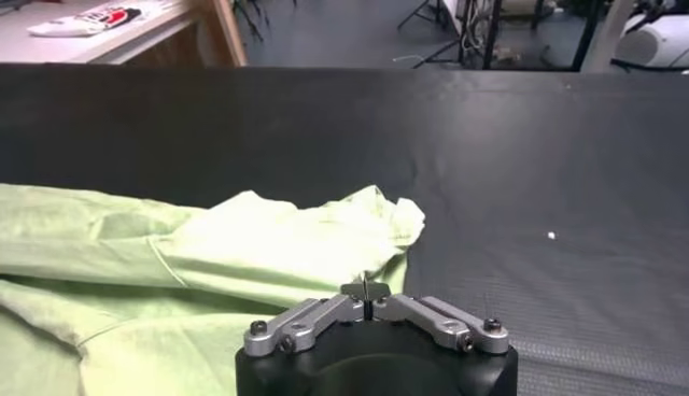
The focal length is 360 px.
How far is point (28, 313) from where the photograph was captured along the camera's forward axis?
0.805ft

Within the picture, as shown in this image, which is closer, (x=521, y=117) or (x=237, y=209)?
(x=237, y=209)

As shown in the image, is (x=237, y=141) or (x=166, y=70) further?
(x=166, y=70)

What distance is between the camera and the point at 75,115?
529 millimetres

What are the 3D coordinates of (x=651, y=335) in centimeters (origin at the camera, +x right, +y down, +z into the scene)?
(19.5, 8.4, 22.3)

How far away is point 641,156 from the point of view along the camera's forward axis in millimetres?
349

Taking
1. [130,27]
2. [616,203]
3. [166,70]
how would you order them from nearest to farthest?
[616,203], [166,70], [130,27]

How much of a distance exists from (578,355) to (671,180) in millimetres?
218

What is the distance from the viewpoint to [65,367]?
233 millimetres

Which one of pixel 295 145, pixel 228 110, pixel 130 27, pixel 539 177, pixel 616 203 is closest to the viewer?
pixel 616 203

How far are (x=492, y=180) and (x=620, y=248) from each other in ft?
0.38

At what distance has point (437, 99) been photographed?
464mm

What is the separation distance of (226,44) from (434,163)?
954 millimetres

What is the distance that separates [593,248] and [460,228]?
102 mm

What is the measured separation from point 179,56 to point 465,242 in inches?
47.98

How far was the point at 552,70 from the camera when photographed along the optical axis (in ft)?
6.93

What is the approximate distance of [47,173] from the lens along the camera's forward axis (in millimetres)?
421

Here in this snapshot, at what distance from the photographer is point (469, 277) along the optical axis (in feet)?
0.87

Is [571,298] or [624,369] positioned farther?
[571,298]

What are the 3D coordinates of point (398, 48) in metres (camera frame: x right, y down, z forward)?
(0.409, -1.202, 2.742)

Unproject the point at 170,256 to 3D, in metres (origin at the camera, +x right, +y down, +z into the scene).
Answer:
(-0.126, 0.038, 0.252)

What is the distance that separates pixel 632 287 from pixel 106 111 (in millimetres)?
662

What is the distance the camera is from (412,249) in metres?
0.29
